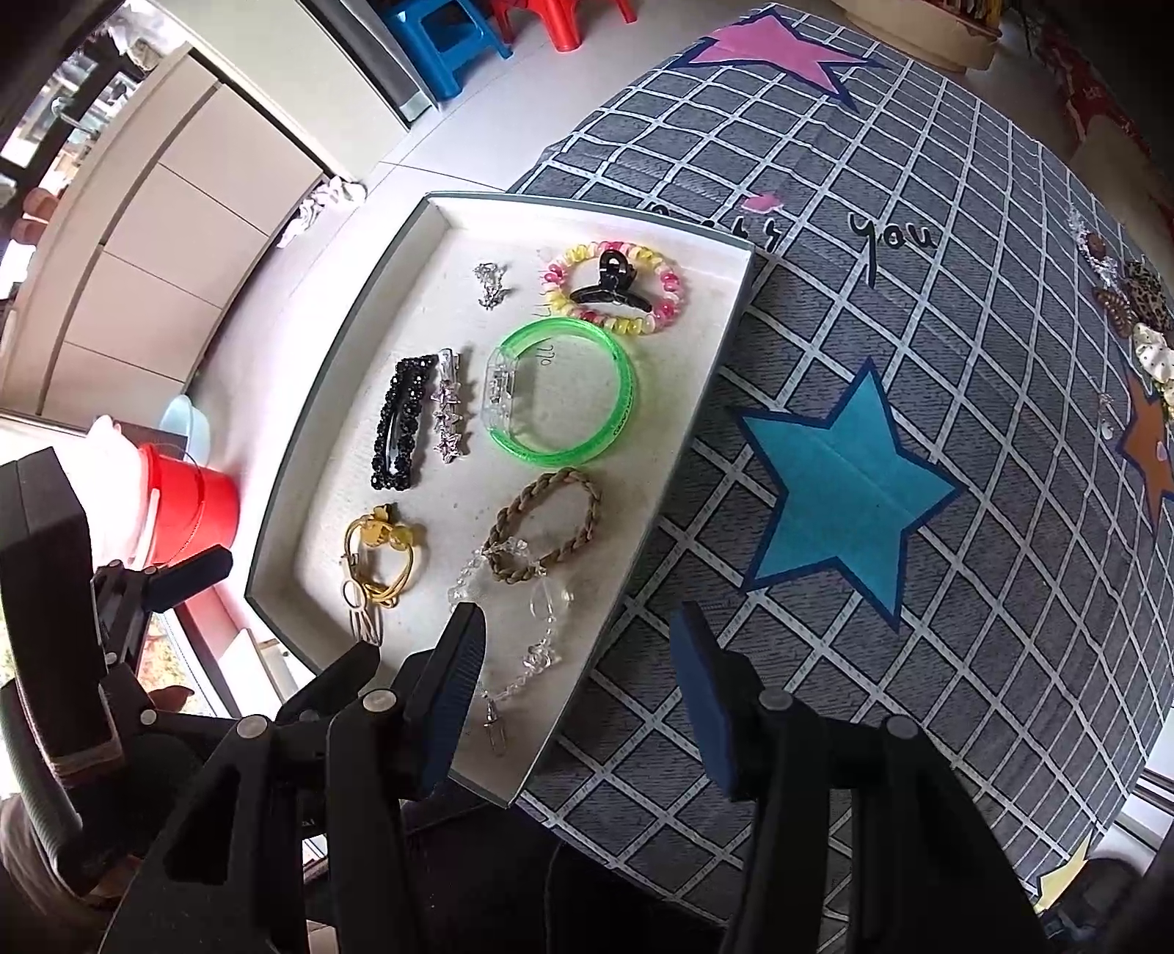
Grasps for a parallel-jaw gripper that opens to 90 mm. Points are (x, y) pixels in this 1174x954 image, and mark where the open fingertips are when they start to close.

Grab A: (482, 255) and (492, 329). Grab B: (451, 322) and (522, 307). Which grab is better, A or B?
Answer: A

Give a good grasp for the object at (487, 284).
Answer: [[491, 249], [491, 334]]

